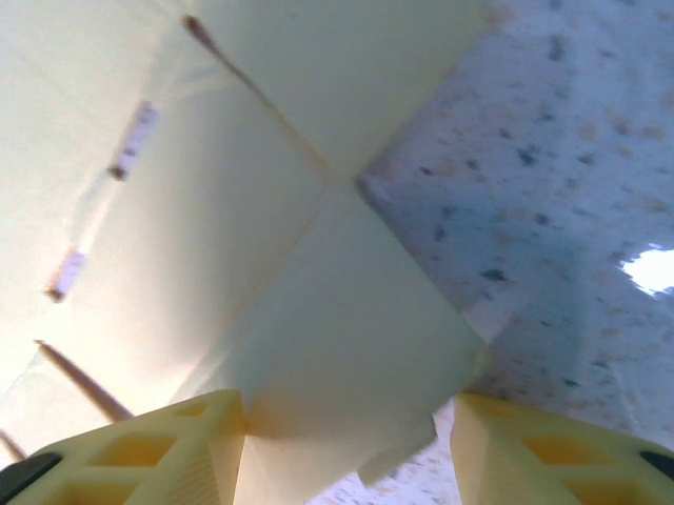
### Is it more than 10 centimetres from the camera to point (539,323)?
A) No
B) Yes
A

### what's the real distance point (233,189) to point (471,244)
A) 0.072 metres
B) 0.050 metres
B

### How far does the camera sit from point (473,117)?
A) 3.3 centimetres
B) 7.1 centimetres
B

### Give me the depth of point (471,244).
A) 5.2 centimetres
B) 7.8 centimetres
B

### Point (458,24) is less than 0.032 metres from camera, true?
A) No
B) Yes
A

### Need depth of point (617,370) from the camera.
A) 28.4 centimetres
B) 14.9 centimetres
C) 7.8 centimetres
C

